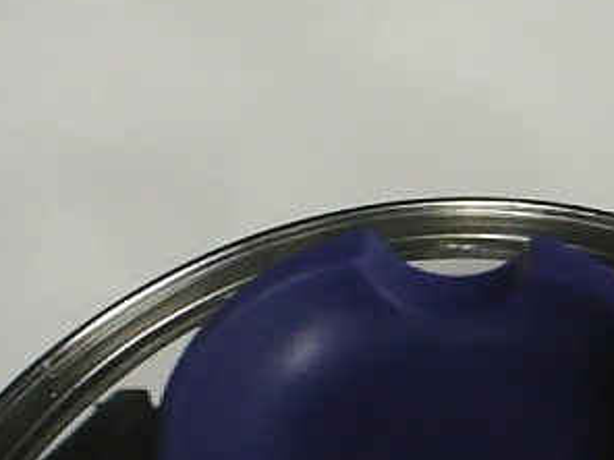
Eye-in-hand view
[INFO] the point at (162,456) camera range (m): 0.108
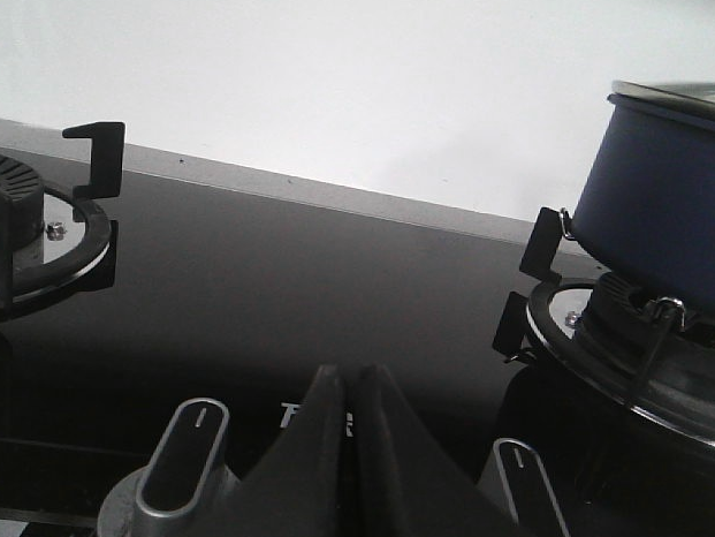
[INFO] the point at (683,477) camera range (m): 0.263
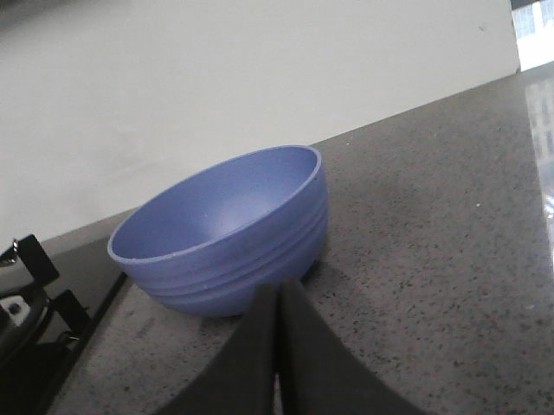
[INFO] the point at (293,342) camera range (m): 0.082
